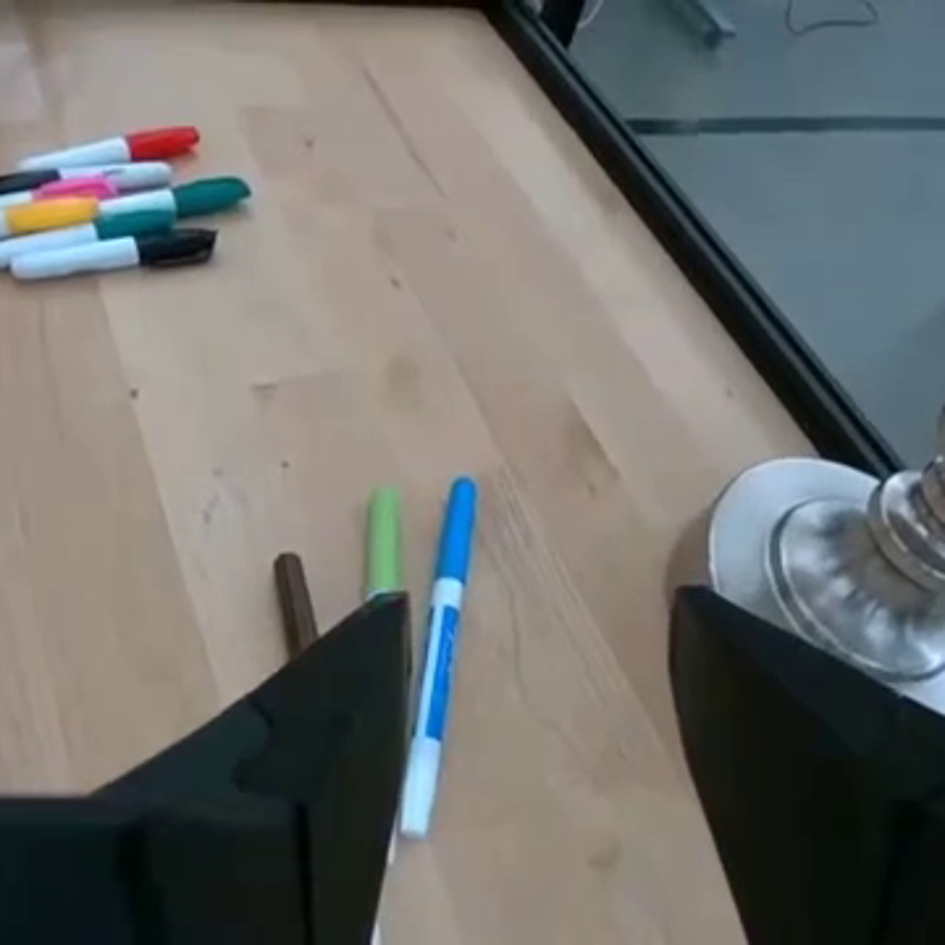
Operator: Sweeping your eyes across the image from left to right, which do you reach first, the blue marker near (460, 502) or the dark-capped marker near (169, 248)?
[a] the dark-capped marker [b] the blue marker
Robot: [a] the dark-capped marker
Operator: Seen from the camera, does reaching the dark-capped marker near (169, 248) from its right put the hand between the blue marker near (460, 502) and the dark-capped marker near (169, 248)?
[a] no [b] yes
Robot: [b] yes
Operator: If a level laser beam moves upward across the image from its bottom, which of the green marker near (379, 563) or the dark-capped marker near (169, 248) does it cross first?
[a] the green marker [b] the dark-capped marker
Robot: [a] the green marker
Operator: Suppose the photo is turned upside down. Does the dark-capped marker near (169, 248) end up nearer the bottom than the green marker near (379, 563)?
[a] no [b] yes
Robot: [b] yes
